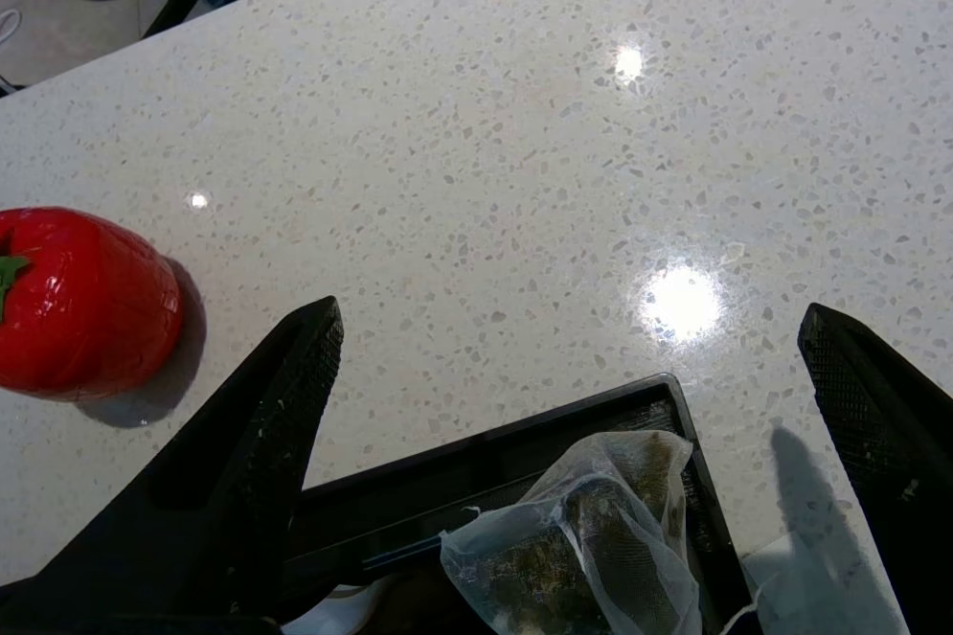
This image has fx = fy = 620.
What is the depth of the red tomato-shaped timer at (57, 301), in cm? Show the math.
Physical size ~ 6.8 cm
Edge pixels: (33, 394), (82, 212)
Apparent size = sqrt((82 - 33)**2 + (394 - 212)**2) = 188 px
Distance from the camera = focal length * physical size / apparent size = 620 * 6.8 / 188 = 22.4 cm
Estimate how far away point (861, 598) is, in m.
0.188
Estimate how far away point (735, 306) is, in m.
0.208
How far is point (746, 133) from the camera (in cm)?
21.3
